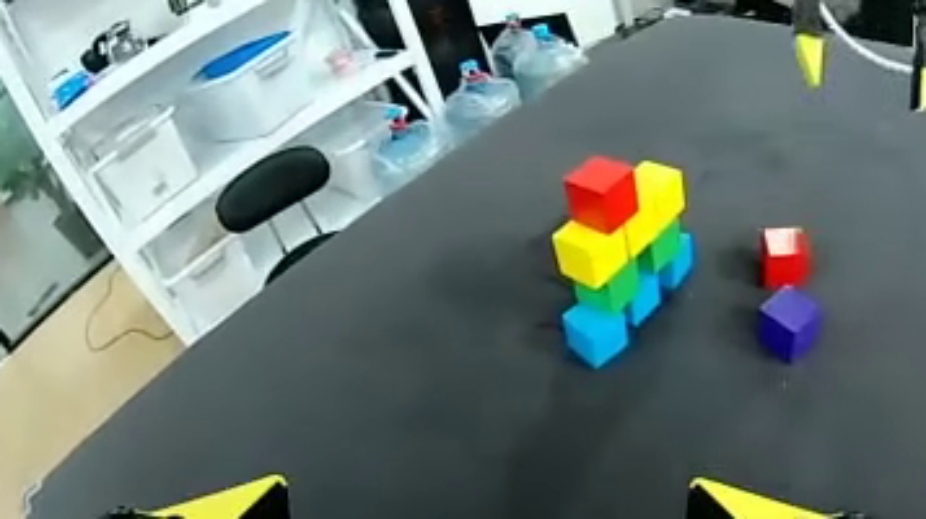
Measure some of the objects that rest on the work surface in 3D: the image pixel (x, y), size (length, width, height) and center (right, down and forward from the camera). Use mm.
- purple cube: [789, 323], [34, 32, 31], [202, 43, 295] mm

